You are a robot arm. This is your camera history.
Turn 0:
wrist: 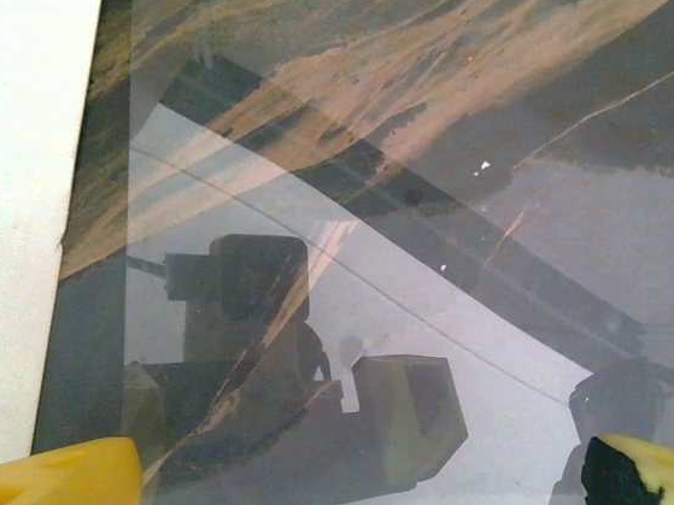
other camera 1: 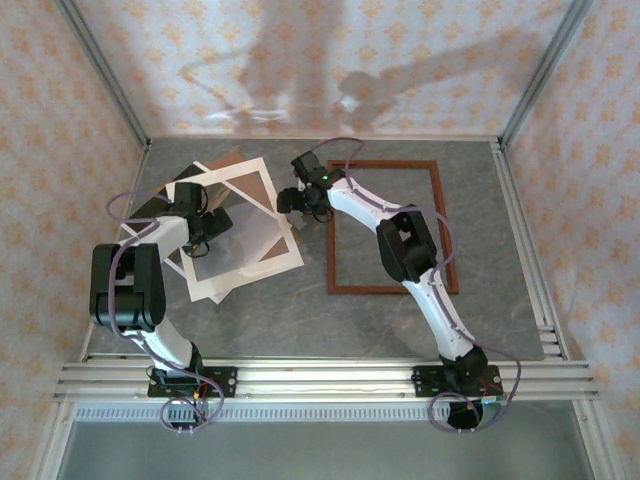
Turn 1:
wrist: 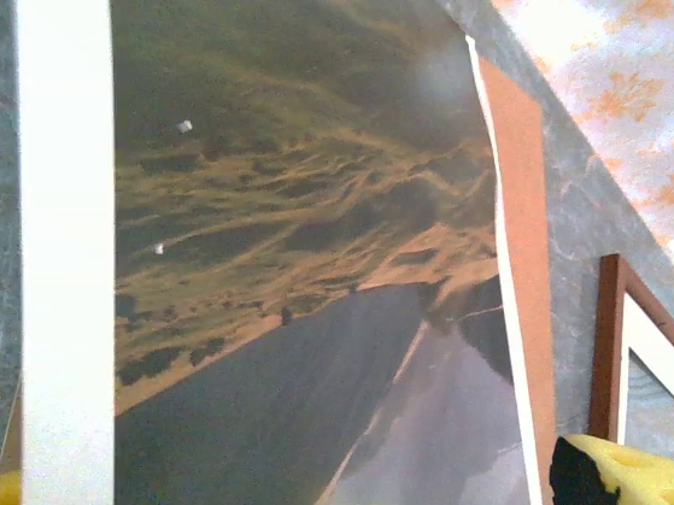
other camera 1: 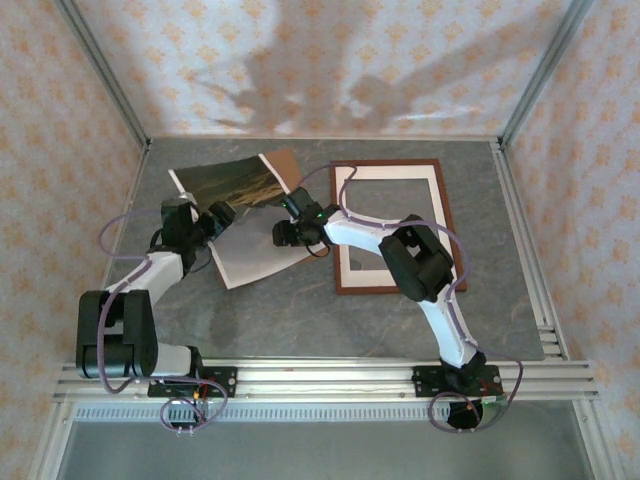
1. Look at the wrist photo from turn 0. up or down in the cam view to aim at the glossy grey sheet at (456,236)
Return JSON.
{"answer": "up"}
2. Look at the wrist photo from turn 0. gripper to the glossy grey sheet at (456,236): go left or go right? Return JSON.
{"answer": "right"}
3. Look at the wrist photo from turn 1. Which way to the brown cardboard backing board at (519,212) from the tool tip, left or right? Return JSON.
{"answer": "right"}
